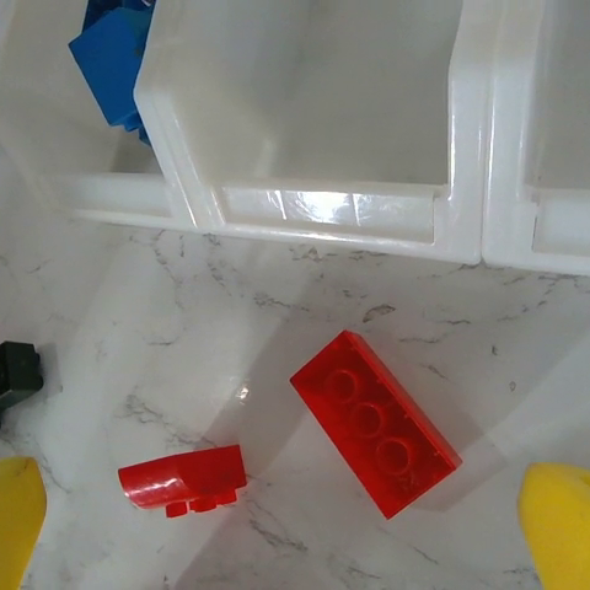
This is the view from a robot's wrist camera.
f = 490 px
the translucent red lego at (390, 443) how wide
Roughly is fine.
around 33 millimeters
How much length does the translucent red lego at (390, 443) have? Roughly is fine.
around 63 millimeters
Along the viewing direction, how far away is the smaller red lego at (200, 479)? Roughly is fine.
around 197 millimeters
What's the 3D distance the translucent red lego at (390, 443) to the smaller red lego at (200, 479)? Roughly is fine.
around 78 millimeters
